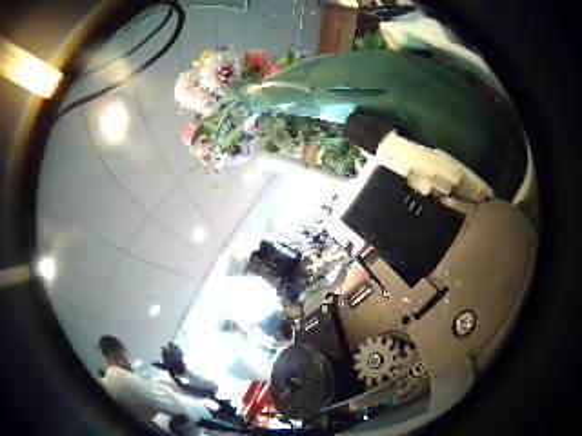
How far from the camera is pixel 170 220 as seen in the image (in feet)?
5.42

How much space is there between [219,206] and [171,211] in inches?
46.17

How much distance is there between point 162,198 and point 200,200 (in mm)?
786

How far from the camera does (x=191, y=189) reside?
1920 mm

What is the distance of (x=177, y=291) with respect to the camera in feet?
6.70

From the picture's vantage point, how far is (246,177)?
3476 millimetres

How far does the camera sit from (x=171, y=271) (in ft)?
6.06

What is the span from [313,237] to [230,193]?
11.727 ft

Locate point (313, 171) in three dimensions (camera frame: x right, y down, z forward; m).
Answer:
(0.650, -1.057, 3.251)

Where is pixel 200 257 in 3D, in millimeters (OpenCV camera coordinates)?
(-1881, 923, 2631)

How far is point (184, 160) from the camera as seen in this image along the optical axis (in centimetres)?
159.9

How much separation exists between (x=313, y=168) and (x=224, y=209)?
7.750ft

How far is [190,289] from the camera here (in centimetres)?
243.3

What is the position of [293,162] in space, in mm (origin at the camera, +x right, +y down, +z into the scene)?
(166, -1317, 3338)

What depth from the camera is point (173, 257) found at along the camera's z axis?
1858 mm

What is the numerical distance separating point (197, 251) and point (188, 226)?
0.70 meters

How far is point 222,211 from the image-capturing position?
117.28 inches

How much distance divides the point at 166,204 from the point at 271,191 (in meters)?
3.74
